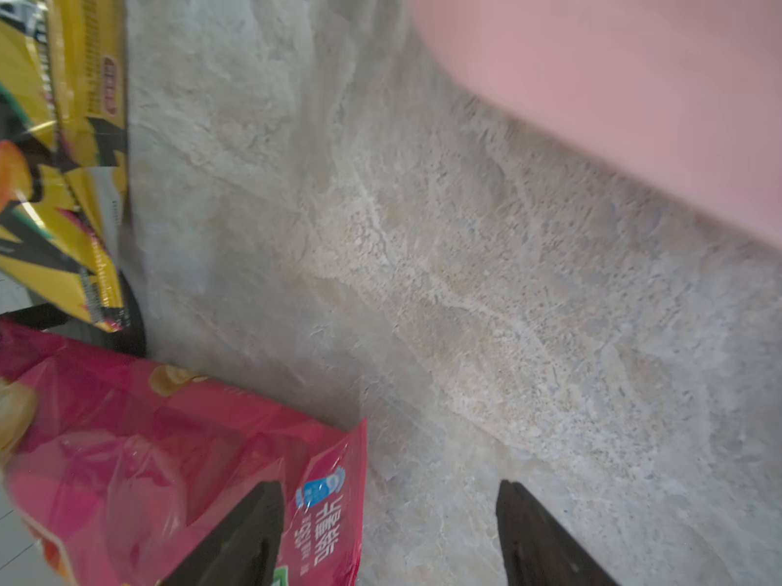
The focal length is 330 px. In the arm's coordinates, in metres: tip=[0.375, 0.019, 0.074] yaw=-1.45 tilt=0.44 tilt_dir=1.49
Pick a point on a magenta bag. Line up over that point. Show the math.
Magenta bag: at (138, 457)
Spot straight below the gripper: (449, 376)
Offset right in the image ≈ -0.138 m
Offset up in the image ≈ -0.045 m
Image right, in the arm's axes = (cos(yaw), sin(yaw)) = (cos(-1.45), sin(-1.45)) = (0.121, -0.993)
Image up, in the arm's axes = (-sin(yaw), cos(yaw)) = (0.993, 0.121)
Move = offset right × image right + offset up × image up = -0.138 × (0.121, -0.993) + (-0.045) × (0.993, 0.121) = (-0.061, 0.132) m
Goal = tip + move = (0.375, 0.019) + (-0.061, 0.132) = (0.314, 0.151) m
Distance to move = √((-0.061)² + 0.132²) = 0.145 m
Lined up to begin with (within 0.02 m)? 0.145 ≥ 0.02, so no
